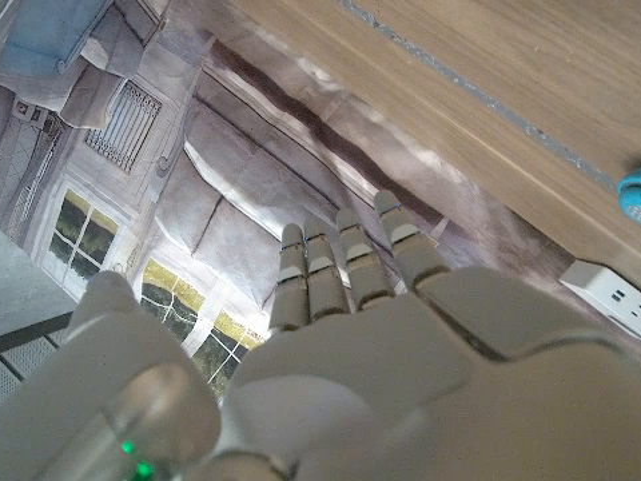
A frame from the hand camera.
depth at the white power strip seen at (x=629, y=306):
48.2cm
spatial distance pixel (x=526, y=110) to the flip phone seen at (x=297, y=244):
no flip phone in view
